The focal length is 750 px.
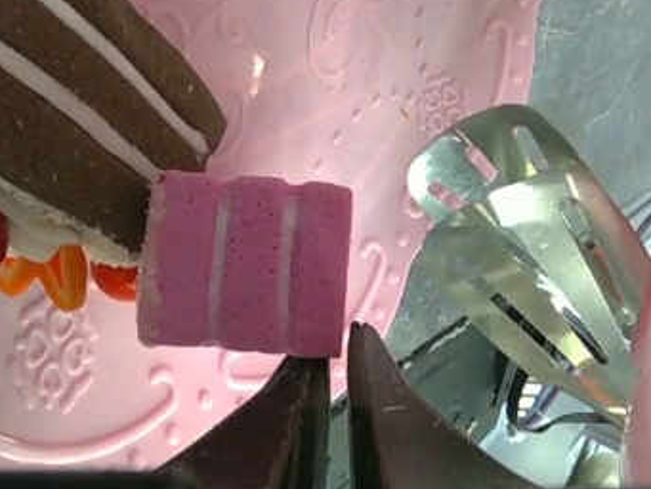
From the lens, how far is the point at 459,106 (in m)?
0.25

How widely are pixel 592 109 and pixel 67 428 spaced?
35.7 cm

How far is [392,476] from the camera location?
7.5 centimetres

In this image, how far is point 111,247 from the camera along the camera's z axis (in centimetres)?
12.3

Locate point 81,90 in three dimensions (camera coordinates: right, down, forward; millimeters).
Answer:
(-35, -22, 109)

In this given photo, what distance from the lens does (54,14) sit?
10.3 centimetres

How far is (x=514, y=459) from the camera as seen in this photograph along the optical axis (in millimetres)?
562

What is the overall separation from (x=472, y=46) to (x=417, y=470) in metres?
0.19

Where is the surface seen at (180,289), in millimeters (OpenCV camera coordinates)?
(-23, 7, 117)

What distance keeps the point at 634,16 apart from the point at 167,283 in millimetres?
388

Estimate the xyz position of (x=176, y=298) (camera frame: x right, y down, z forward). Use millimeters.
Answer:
(-23, 8, 117)

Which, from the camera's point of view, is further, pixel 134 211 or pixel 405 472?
pixel 134 211

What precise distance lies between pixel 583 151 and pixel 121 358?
0.35 meters

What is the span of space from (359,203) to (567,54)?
184mm

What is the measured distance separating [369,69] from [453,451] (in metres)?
0.14

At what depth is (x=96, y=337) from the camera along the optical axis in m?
0.15

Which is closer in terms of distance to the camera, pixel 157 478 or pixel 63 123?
pixel 157 478

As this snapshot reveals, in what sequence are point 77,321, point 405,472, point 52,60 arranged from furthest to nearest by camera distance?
point 77,321
point 52,60
point 405,472

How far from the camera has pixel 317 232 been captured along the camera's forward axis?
120 millimetres

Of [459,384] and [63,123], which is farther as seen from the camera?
[459,384]

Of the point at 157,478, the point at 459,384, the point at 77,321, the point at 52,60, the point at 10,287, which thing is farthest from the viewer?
the point at 459,384

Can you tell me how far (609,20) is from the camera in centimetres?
38.7

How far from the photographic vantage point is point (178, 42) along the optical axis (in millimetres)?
146
